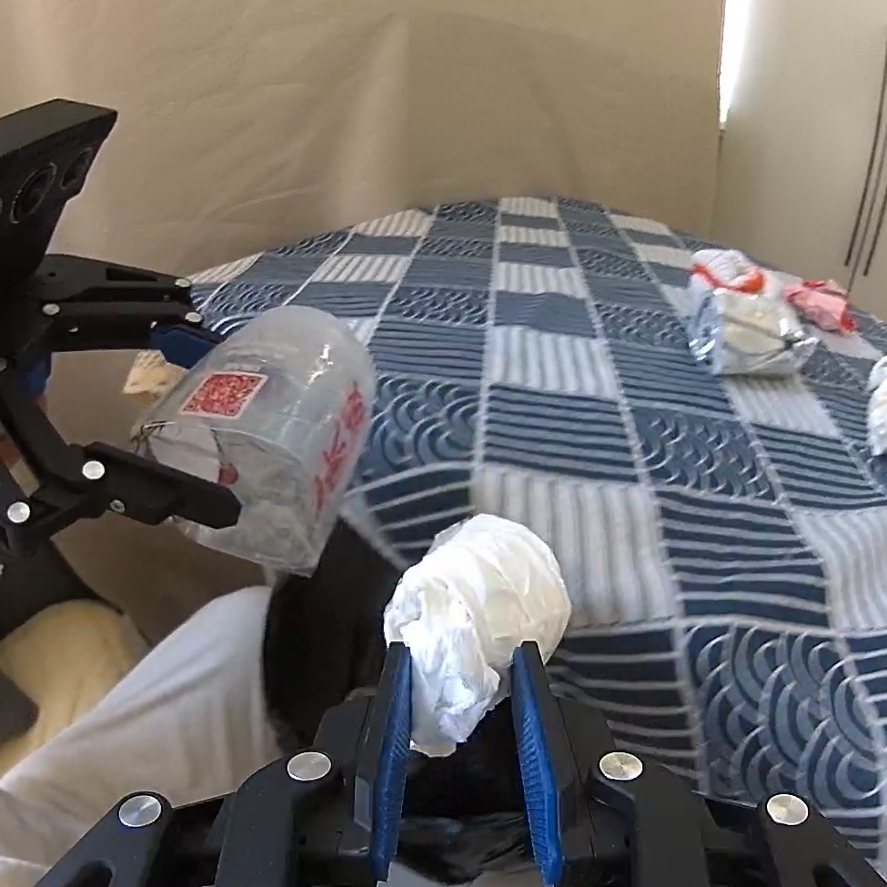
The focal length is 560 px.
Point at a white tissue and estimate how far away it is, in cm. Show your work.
Pixel: (488, 590)
Edges: (405, 570), (507, 673)
Span in the image = sqrt((507 - 405)^2 + (673 - 570)^2) = 145 px
Physical span ≈ 3.2 cm
Distance = focal length * physical span / span in the image = 560 * 3.2 / 145 = 12.4 cm
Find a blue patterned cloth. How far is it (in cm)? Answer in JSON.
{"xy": [796, 611], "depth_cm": 18.4}
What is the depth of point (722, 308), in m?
0.29
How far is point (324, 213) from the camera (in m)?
0.53
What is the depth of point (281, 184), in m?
0.49
